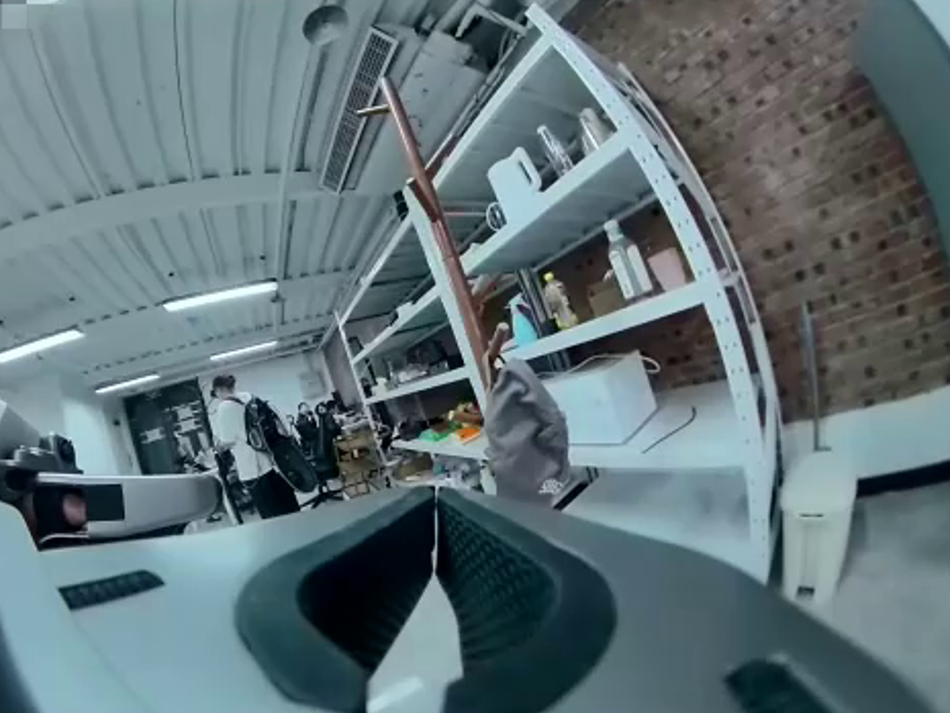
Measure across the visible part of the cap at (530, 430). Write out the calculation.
Physical span ≈ 11.0 cm
Endpoints: (487, 433), (565, 428)
Apparent span = √((565 − 487)² + (433 − 428)²) = 78 px
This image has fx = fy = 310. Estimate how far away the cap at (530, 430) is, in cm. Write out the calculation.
Distance = focal length × physical span ÷ apparent span = 310 × 11.0 ÷ 78 = 43.7 cm
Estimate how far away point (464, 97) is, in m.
1.588
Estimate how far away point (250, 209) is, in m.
2.370
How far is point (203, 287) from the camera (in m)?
3.199
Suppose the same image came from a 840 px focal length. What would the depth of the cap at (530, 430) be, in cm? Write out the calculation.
Distance = focal length × physical span ÷ apparent span = 840 × 11.0 ÷ 78 = 118.5 cm
